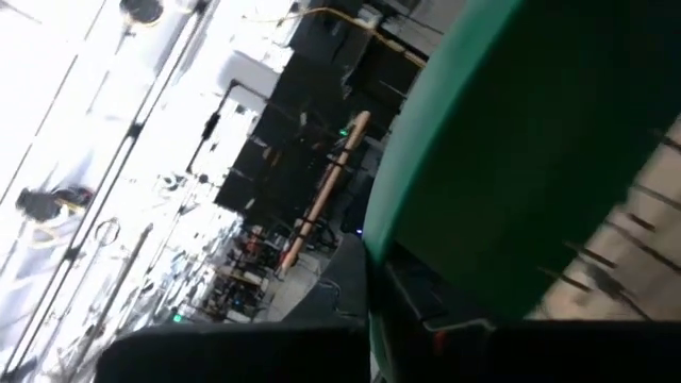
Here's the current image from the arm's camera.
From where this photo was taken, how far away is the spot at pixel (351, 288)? Looks like 0.071 metres.
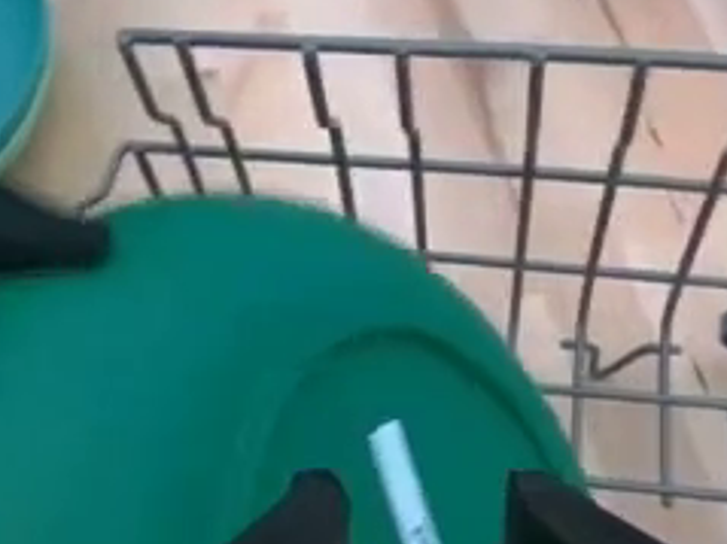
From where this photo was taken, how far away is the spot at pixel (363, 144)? Looks like 0.509 metres.
